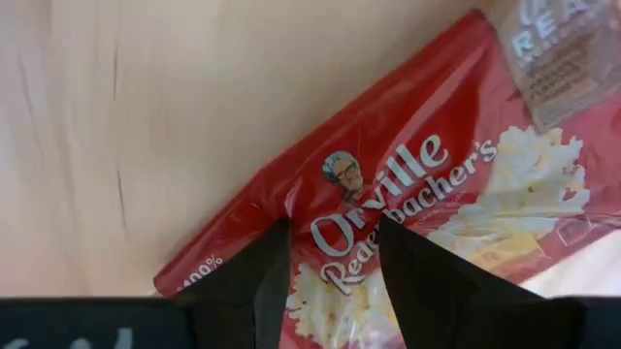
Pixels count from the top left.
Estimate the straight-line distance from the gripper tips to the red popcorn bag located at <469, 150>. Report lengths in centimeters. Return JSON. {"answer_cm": 4.9}
